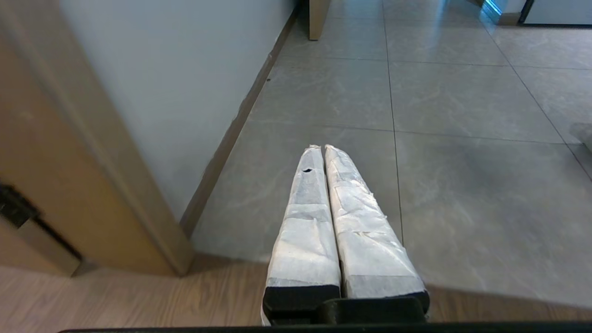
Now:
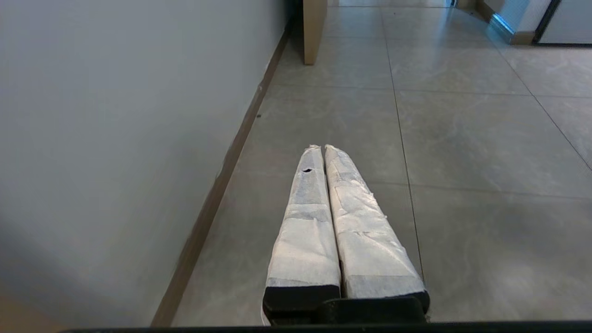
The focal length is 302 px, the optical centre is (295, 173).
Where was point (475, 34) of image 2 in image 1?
[467, 16]
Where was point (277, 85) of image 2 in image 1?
[285, 56]
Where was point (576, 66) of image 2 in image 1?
[555, 43]
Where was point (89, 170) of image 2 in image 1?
[153, 75]
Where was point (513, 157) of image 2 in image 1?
[485, 112]
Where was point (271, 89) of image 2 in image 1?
[280, 59]
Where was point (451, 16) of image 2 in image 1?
[448, 1]
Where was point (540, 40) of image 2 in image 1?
[525, 21]
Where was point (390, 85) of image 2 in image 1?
[385, 57]
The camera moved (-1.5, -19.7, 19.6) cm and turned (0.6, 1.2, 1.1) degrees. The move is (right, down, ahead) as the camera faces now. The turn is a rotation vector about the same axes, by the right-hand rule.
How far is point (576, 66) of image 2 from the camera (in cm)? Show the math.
Same point in image 1: (555, 43)
Lens distortion: small
With the camera's turn undone = (555, 43) rotated by (-0.6, -1.2, -1.1) degrees = (541, 44)
Parallax in x = 541 - 576 = -35 px
Pixels from centre = 541 - 295 = 246 px
Depth = (focal length × move right - pixels from centre × move ahead) / parallax = (302 × (-1.5) - 246 × 19.6) / (-35) = (-453 - 4821.6) / (-35) = -5274.6 / (-35) = 150.7 cm
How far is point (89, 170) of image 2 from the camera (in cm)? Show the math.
Same point in image 1: (153, 75)
Lens distortion: small
With the camera's turn undone = (153, 75) rotated by (-0.6, -1.2, -1.1) degrees = (144, 80)
Parallax in y = 80 - 170 = -90 px
Pixels from centre = 80 - 173 = -93 px
Depth = (focal length × move down - pixels from centre × move ahead) / parallax = (302 × (-19.7) - (-93) × 19.6) / (-90) = (-5949.4 - (-1822.8)) / (-90) = -4126.6 / (-90) = 45.9 cm
